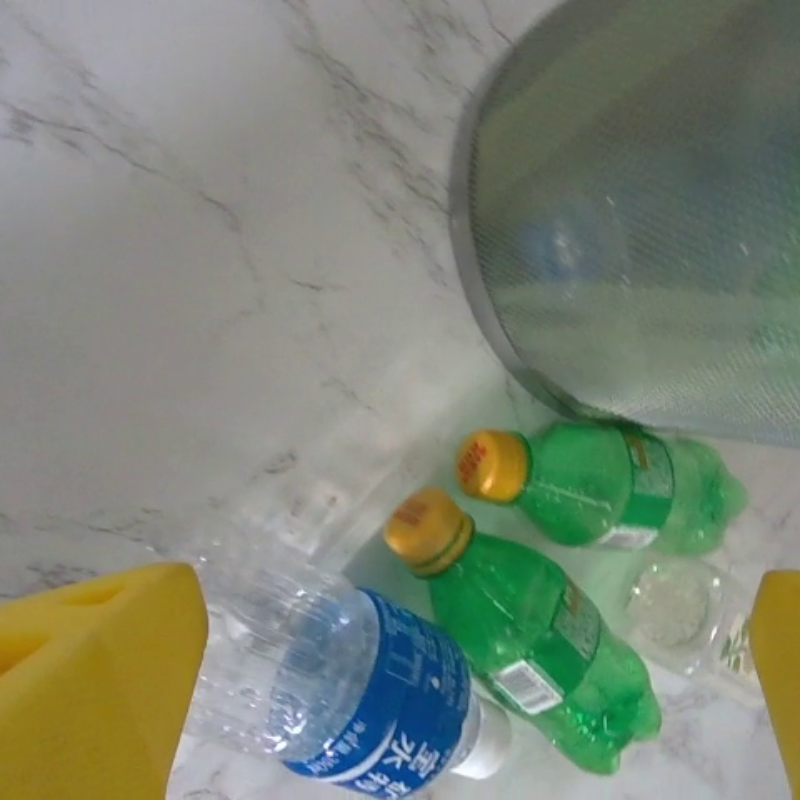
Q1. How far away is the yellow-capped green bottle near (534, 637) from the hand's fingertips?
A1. 0.173 meters from the fingertips.

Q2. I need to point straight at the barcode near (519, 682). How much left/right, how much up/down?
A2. Slide 0.016 meters right and 0.153 meters down.

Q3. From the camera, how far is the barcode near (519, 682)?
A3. Somewhere near 0.258 meters.

